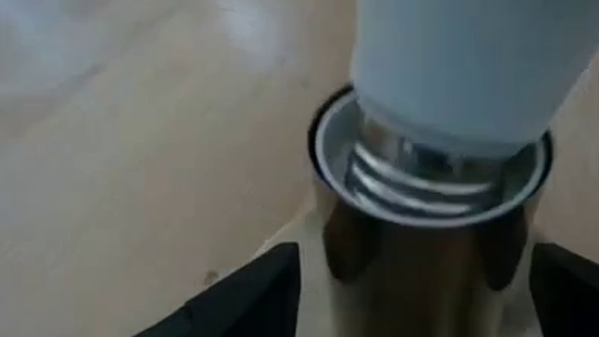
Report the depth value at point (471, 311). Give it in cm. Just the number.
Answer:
10.2
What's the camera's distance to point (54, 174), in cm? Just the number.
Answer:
20.9
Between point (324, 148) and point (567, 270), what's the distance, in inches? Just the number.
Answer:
2.0
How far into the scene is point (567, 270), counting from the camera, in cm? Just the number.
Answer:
8.3
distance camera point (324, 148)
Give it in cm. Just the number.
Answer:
9.6
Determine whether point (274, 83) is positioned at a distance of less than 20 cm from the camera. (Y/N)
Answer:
N
